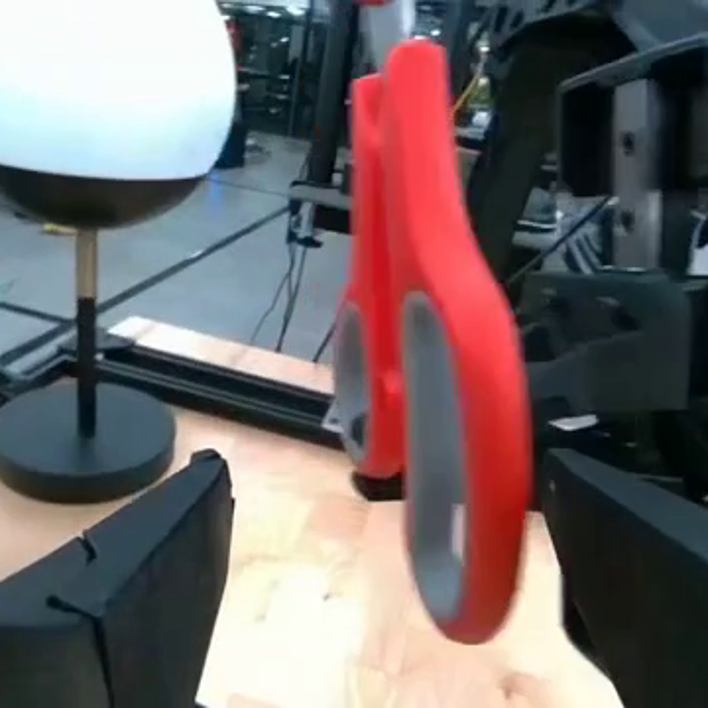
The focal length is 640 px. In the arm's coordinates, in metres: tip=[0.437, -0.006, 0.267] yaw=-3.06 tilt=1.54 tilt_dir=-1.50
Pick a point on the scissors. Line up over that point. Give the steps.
Scissors: at (437, 374)
Spot straight below the gripper: (384, 471)
Error right in the picture ≈ 0.005 m
Error up in the picture ≈ 0.000 m
Picture right, in the arm's axes = (cos(yaw), sin(yaw)) = (cos(-3.06), sin(-3.06)) = (-0.997, -0.082)
Picture up, in the arm's axes = (-sin(yaw), cos(yaw)) = (0.082, -0.997)
Move = error right · picture right + error up · picture up = 0.005 · (-0.997, -0.082) + 0.000 · (0.082, -0.997) = (-0.005, 0.000) m
New position = tip + move = (0.437, -0.006) + (-0.005, 0.000) = (0.432, -0.006) m
Distance to move = √((-0.005)² + 0.000²) = 0.005 m
Lined up before moving (within 0.02 m)? 0.005 < 0.02, so yes
